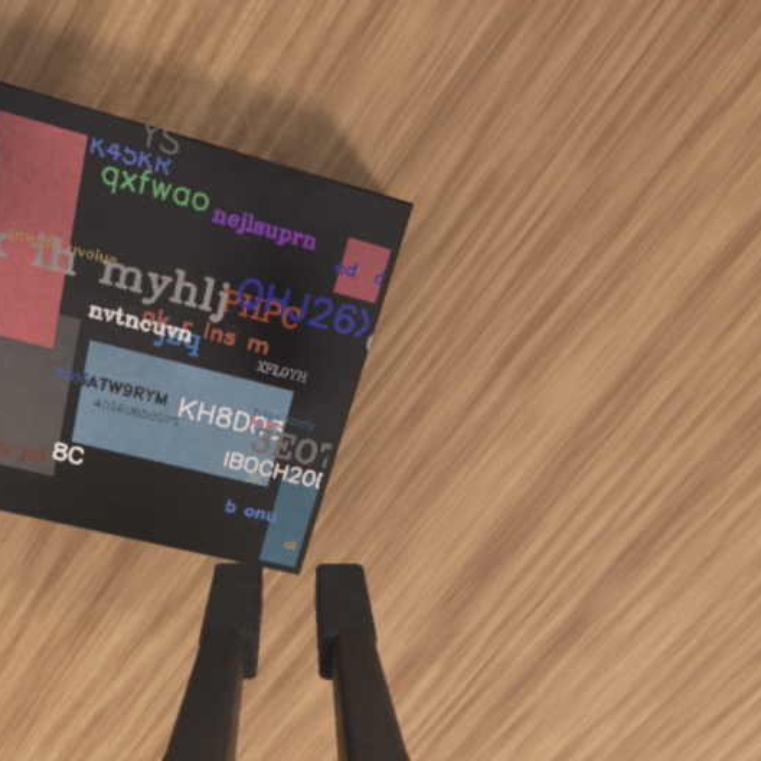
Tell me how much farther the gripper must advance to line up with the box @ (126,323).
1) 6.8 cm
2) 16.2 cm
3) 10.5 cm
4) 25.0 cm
1

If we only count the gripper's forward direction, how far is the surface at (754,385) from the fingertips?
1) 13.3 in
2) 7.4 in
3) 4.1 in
3

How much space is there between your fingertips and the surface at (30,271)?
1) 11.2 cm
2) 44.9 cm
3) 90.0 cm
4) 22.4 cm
1

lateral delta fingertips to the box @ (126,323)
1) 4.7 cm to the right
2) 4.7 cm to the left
2

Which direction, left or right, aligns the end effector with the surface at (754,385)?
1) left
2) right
2

